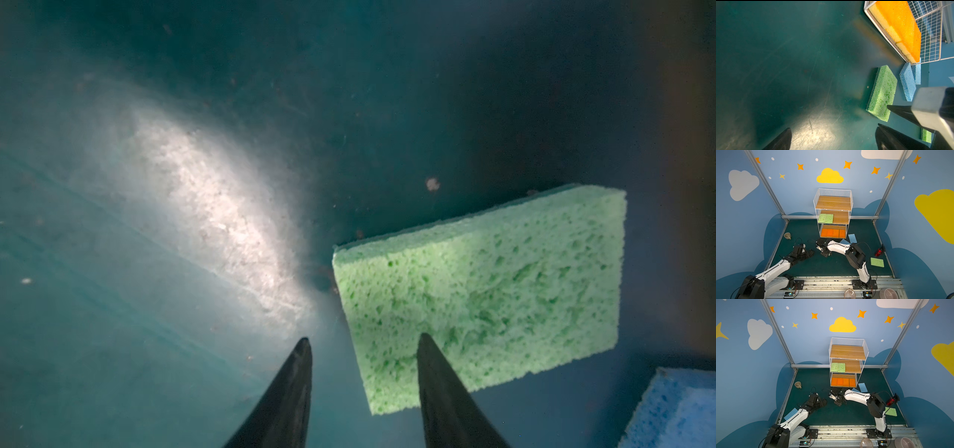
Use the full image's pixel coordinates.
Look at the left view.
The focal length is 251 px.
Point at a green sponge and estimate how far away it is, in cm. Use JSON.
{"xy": [504, 286], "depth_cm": 9.9}
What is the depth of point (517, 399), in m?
0.147
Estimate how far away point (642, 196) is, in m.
0.124
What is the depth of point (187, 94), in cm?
9.3
